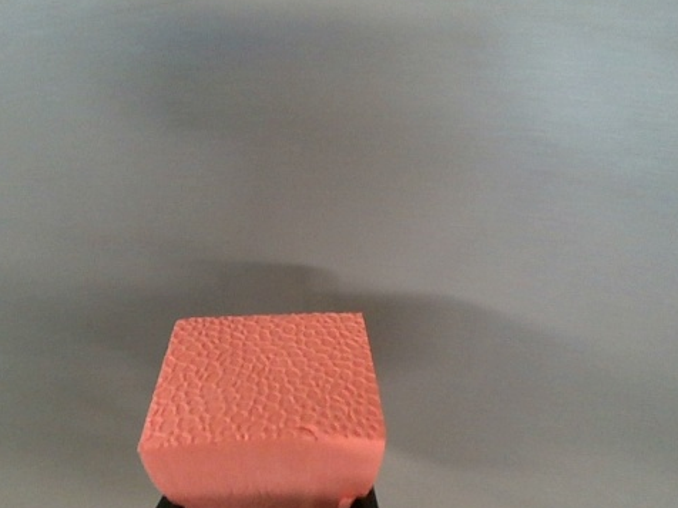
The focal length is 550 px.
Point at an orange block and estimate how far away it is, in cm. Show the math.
Pixel: (262, 438)
Endpoints: (144, 464), (381, 458)
Size in the image = sqrt((381 - 144)^2 + (464 - 458)^2) = 237 px
True size ≈ 5.7 cm
Depth = focal length * true size / size in the image = 550 * 5.7 / 237 = 13.2 cm
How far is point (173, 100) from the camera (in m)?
0.21
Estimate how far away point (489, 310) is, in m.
0.22
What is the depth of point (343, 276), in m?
0.23
